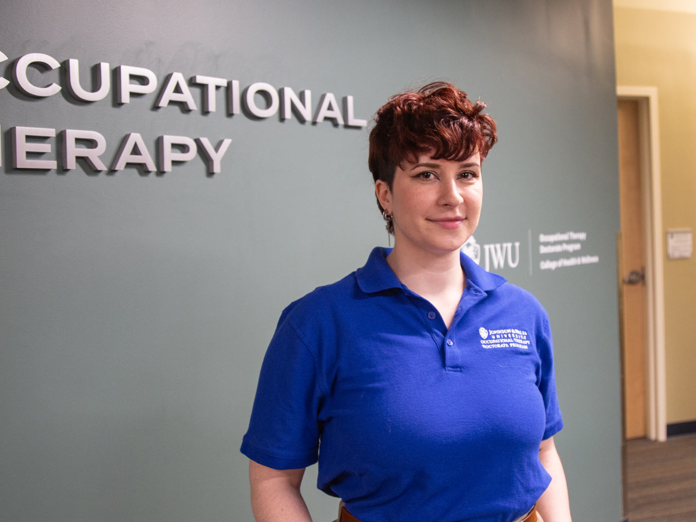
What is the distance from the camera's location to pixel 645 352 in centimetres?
458

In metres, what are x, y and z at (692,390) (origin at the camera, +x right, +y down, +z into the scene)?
(2.48, 0.93, 4.67)

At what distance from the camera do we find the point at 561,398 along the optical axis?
9.44 ft

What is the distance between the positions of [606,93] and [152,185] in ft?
7.40

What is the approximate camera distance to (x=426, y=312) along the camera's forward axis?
1.16m

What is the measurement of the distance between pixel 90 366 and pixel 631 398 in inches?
157

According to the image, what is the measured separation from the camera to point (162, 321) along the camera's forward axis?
6.28 ft

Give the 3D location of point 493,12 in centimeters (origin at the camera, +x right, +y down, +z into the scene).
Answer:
(61, -104, 269)

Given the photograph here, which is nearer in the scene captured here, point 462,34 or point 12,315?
point 12,315

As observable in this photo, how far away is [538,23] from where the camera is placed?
2.84 metres

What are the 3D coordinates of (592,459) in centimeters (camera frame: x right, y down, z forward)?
(114, 93, 302)

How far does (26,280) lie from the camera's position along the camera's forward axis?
171cm

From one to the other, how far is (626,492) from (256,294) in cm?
224

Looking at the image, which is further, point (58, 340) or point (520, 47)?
point (520, 47)

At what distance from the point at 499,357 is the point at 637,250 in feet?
12.7

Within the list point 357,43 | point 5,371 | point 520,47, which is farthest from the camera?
point 520,47

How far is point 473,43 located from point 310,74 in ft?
2.71

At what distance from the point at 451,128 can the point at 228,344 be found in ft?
3.86

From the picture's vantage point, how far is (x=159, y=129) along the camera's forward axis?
1.90 m

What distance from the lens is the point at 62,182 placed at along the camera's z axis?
1758mm

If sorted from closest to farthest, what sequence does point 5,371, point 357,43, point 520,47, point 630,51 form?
point 5,371, point 357,43, point 520,47, point 630,51

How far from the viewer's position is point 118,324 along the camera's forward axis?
6.06ft

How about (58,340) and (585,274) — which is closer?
(58,340)
